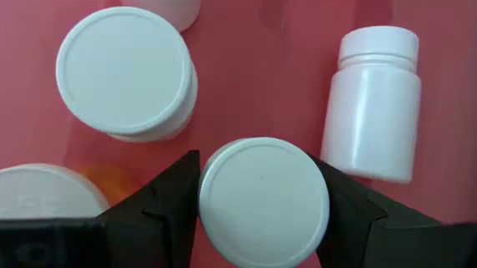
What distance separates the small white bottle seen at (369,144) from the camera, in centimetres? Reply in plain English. The distance between the lens and the small white bottle seen at (369,144) is 11.6 centimetres.
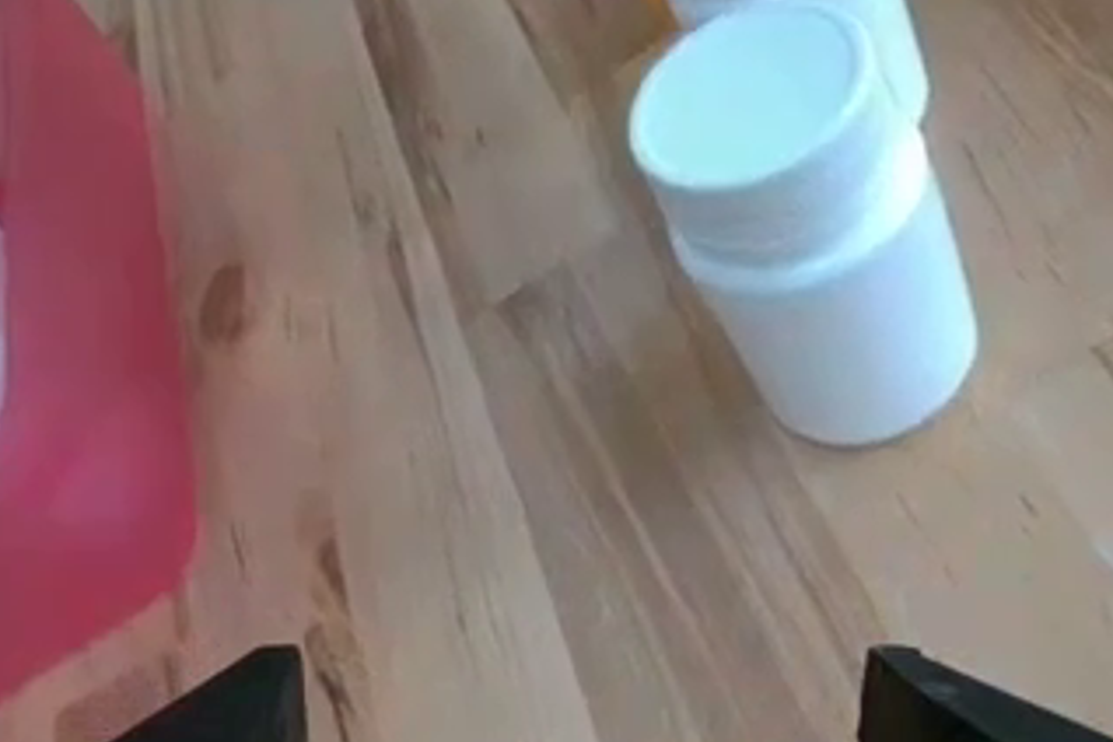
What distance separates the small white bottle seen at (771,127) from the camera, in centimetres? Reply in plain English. The distance between the lens and the small white bottle seen at (771,127) is 15.5 centimetres.
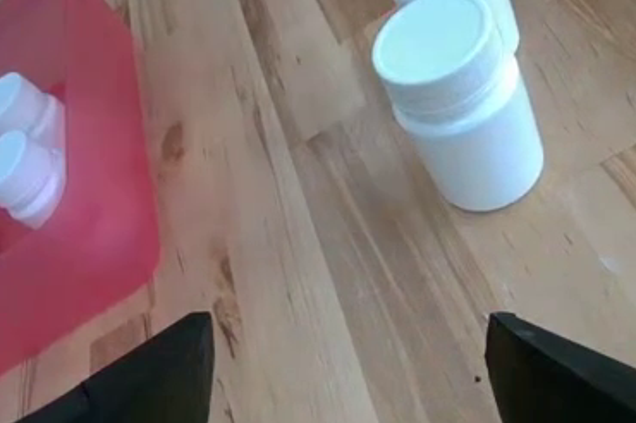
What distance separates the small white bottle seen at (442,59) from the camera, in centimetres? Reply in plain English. The distance between the lens and the small white bottle seen at (442,59) is 15.4 centimetres.
